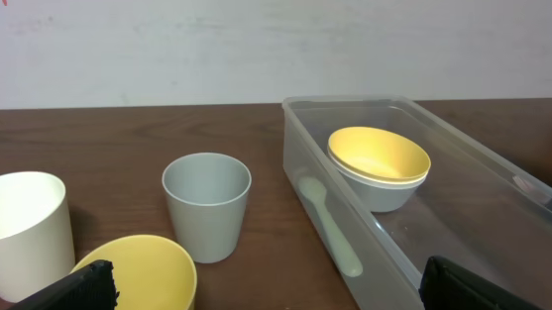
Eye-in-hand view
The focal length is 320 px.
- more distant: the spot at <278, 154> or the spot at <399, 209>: spot at <278, 154>
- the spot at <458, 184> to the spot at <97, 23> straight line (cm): 54.5
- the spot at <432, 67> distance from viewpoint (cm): 68.9
